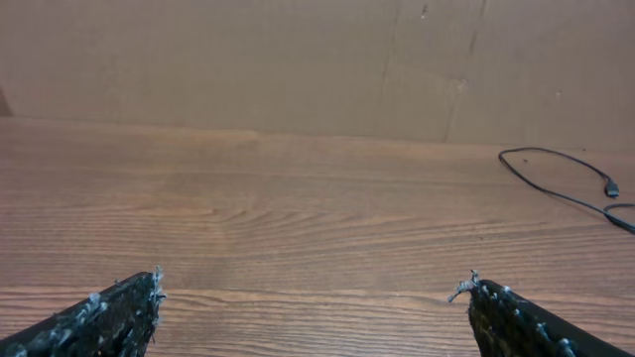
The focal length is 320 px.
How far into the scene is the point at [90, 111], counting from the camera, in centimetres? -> The point at [90, 111] has a depth from the camera of 59.0 centimetres.
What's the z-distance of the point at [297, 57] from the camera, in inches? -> Seen from the camera, the point at [297, 57] lies at a depth of 22.0 inches.
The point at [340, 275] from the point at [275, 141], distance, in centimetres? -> The segment joining the point at [340, 275] and the point at [275, 141] has a length of 32.3 centimetres.
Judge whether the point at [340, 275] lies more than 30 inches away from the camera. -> no
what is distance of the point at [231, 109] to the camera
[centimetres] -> The point at [231, 109] is at a depth of 60.0 centimetres.
